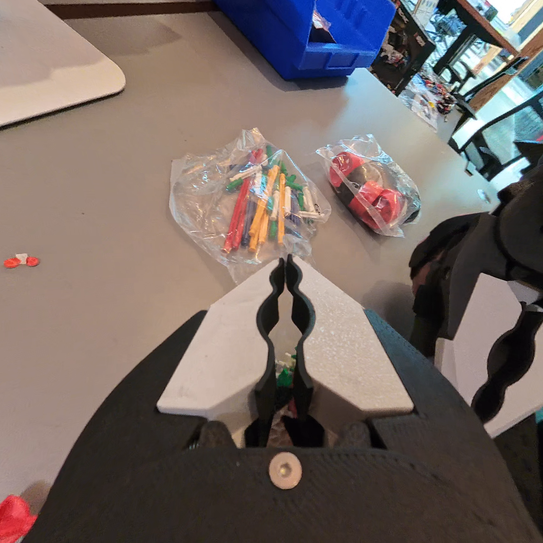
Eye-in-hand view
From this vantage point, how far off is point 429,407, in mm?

around 60 mm

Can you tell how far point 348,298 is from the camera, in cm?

around 9.8 cm

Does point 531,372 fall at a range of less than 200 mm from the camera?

yes

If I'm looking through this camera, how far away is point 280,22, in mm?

around 354 mm

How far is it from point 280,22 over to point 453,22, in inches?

around 251.4 in

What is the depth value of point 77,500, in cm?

around 4.9 cm

